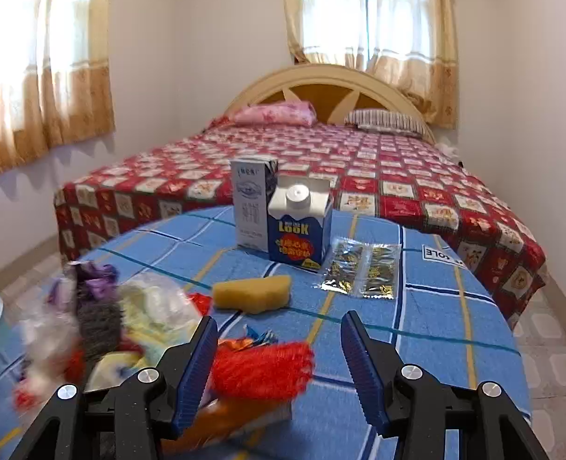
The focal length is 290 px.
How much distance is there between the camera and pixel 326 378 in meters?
0.211

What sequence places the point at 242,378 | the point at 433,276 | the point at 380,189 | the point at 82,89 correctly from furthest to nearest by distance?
the point at 82,89
the point at 380,189
the point at 433,276
the point at 242,378

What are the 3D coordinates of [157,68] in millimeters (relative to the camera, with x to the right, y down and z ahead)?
(-1191, -1590, 2284)

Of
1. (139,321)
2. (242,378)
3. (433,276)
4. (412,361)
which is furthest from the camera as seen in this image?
(433,276)

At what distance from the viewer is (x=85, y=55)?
144.8 cm

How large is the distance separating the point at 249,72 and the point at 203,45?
2.054 ft

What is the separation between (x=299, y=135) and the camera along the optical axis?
1670mm

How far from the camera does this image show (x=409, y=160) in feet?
3.514

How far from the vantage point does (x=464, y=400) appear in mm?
60

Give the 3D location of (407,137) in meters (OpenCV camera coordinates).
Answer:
(0.912, -0.685, 1.897)

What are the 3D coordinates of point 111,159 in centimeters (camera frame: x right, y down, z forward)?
(-140.6, -60.0, 202.5)

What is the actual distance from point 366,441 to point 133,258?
36.4 cm

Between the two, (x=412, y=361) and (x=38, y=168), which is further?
(x=38, y=168)

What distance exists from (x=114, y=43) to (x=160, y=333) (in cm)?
260.0

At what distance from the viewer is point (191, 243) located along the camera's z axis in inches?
16.30

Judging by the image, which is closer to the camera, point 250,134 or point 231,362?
point 231,362

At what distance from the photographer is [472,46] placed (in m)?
1.716

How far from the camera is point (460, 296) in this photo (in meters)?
0.287

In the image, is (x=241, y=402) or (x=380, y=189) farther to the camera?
(x=380, y=189)

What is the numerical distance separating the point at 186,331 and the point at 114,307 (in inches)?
2.36

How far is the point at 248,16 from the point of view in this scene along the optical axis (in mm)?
2194

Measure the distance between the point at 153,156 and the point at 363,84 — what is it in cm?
183.8

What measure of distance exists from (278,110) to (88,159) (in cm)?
152.6
